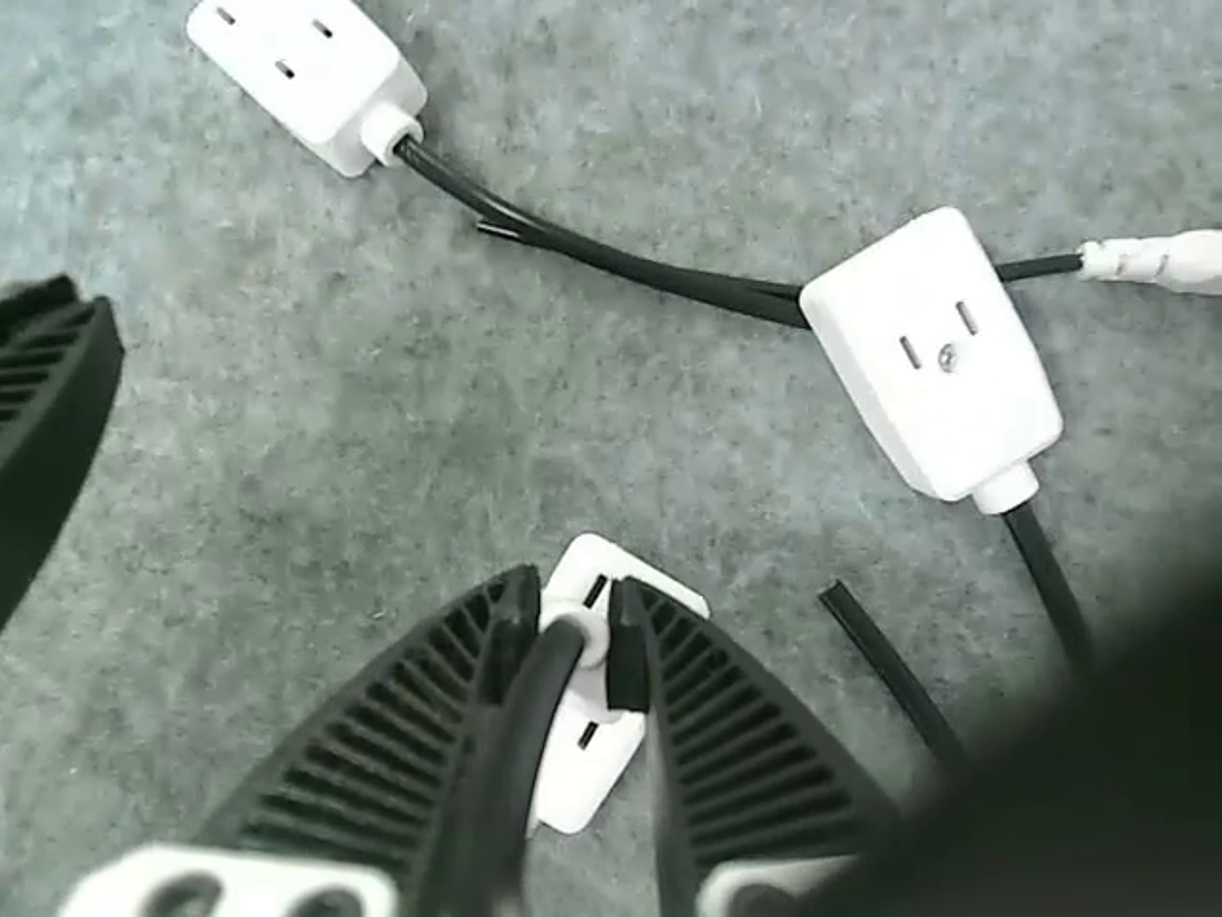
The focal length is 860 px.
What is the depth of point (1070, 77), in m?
0.193
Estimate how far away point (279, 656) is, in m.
0.183
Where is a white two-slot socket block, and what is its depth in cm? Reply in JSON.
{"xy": [592, 744], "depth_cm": 15.6}
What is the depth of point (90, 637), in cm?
18.7
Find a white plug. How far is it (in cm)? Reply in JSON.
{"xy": [913, 319], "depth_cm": 15.8}
